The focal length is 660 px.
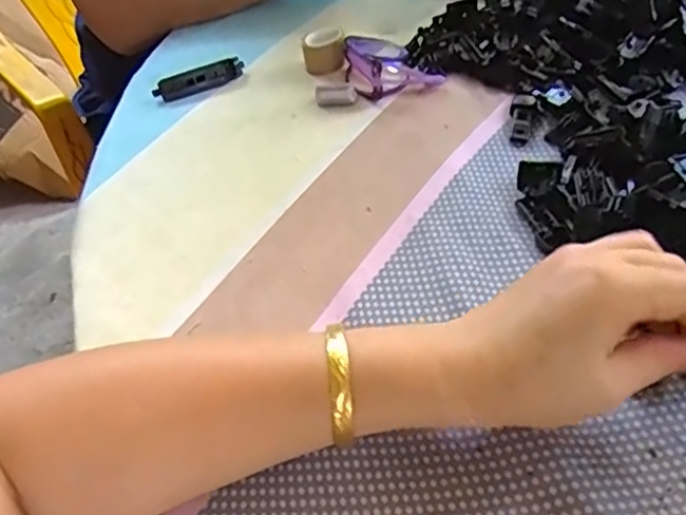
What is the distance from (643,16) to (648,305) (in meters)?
0.320

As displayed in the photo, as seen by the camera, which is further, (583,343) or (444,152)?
(444,152)

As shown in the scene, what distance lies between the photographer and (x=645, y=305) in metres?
0.250

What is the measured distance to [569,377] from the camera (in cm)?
25.3

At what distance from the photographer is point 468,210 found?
0.413 metres

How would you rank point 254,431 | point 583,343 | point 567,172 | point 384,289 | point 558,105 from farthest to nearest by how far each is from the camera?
point 558,105 > point 567,172 > point 384,289 > point 254,431 > point 583,343

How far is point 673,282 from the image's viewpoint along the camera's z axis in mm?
254

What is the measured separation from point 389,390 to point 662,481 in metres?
0.128

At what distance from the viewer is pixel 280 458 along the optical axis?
11.44 inches

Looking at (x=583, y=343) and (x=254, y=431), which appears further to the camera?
(x=254, y=431)

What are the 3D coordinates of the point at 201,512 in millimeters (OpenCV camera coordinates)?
(-63, 114, 294)

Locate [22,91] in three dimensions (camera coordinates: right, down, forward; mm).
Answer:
(-507, -263, 1042)

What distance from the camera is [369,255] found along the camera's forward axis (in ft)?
1.284

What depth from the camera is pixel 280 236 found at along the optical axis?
1.350 feet

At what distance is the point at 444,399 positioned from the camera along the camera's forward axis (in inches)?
10.25

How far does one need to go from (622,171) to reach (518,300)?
0.580ft

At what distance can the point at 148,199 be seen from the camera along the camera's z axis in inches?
17.84

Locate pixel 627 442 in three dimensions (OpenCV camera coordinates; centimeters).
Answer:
(12.9, 8.4, 29.9)

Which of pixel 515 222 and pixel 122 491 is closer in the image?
pixel 122 491

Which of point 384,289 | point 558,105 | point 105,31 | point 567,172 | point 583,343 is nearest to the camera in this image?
point 583,343

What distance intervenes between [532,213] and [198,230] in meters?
0.211

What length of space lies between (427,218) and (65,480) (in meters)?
0.246

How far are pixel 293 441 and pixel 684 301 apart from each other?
0.554 feet
